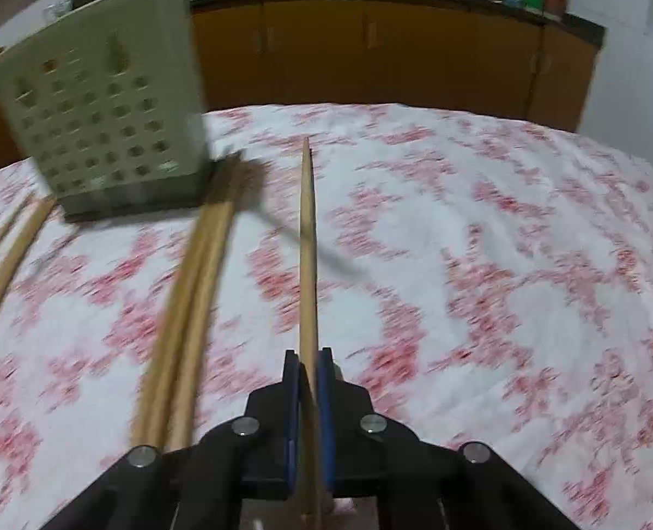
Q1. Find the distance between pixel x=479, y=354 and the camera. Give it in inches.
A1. Close to 5.2in.

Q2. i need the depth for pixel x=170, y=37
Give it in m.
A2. About 0.126m from the camera.

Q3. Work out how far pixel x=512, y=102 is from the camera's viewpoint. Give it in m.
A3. Around 1.238m.

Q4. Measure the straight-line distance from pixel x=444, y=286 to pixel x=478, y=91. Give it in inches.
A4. About 57.0in apart.

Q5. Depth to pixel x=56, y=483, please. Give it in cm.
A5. The camera is 8.4cm from pixel x=56, y=483.

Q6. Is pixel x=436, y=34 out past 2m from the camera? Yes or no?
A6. no

